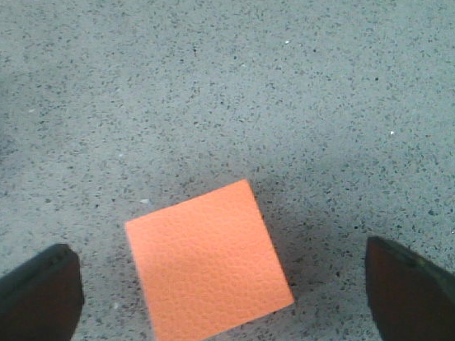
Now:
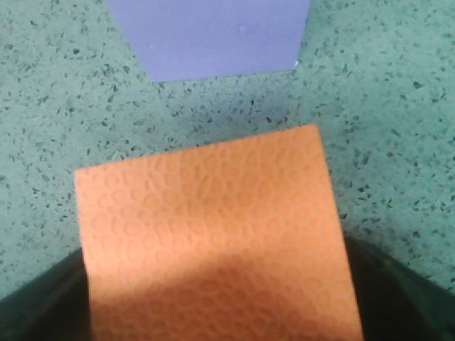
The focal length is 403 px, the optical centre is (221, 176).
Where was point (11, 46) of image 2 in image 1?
out of view
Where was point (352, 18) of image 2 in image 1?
[19, 158]
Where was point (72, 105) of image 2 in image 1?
out of view
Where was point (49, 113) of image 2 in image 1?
out of view
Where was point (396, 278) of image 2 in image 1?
on the gripper
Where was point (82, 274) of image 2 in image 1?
on the gripper
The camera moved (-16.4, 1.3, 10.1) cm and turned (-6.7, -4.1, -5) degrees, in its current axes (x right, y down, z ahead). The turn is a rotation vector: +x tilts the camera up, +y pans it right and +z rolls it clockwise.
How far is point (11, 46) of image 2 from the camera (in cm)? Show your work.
In image 1: out of view, so can't triangulate
Depth ~ 18.0 cm
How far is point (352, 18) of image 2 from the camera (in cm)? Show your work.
In image 1: (19, 158)
Lens distortion: small
With the camera's turn undone = (19, 158) rotated by (6.7, 4.1, 5) degrees = (56, 96)
Disparity in x = 56 - 352 = -296 px
Pixels from centre = 56 - 221 = -165 px
Depth = (focal length * move right - pixels from centre * move ahead) / disparity = (403 * (-16.4) - (-165) * 10.1) / (-296) = (-6609.2 - (-1666.5)) / (-296) = -4942.7 / (-296) = 16.7 cm
